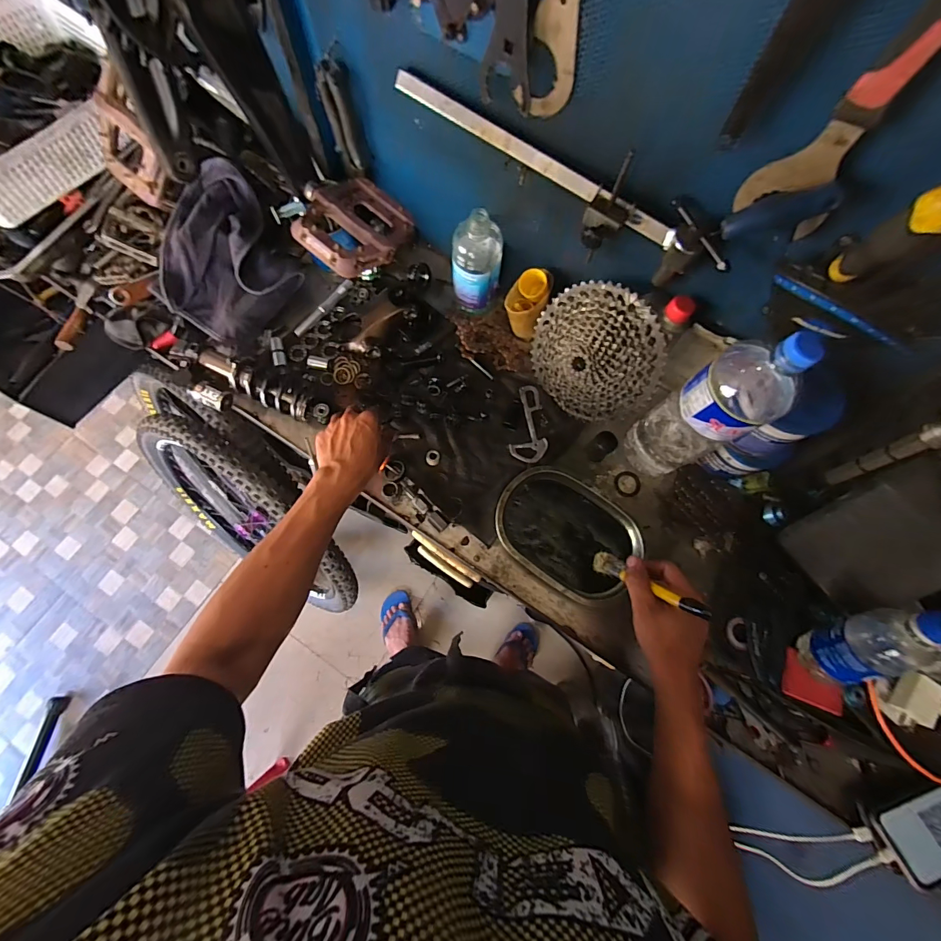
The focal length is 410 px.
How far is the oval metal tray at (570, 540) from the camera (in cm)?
61.0
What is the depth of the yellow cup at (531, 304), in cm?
64.7
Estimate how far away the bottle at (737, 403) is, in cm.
51.1
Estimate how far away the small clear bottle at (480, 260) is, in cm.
63.3
